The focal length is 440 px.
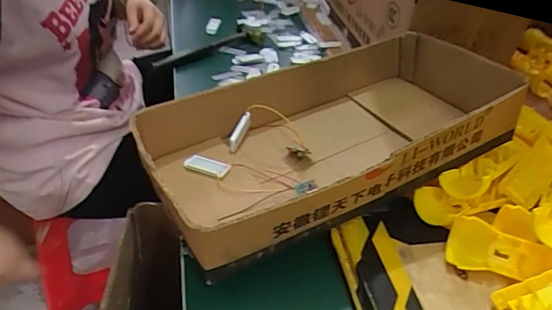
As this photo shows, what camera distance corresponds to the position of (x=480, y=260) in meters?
0.446

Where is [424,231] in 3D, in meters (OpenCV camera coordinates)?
(0.160, 0.082, 0.478)

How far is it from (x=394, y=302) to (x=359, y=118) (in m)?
0.248

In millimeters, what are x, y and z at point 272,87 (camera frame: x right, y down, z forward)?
(-4, -89, 579)

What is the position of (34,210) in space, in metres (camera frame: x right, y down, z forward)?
(-0.448, 0.103, 0.823)

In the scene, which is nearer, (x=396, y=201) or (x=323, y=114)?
(x=396, y=201)

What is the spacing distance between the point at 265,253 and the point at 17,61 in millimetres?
505

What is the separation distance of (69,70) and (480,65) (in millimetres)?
609

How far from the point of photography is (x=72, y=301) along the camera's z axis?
1023 mm

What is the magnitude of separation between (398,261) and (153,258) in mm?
490

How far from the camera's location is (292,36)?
2.882 feet

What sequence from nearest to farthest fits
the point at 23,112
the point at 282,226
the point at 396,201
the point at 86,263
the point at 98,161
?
1. the point at 282,226
2. the point at 396,201
3. the point at 23,112
4. the point at 98,161
5. the point at 86,263

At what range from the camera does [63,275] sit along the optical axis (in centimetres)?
99.6

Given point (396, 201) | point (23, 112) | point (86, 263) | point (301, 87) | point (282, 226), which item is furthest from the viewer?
point (86, 263)

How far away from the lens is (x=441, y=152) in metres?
0.477

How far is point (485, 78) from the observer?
576 millimetres

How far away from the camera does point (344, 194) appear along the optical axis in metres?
0.418

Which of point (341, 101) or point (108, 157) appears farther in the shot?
point (108, 157)

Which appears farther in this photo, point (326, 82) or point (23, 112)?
point (23, 112)

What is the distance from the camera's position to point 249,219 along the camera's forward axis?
14.58 inches

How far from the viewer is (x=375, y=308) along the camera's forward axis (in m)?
0.405

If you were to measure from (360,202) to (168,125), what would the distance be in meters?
0.256

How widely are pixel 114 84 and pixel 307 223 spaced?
61.9cm
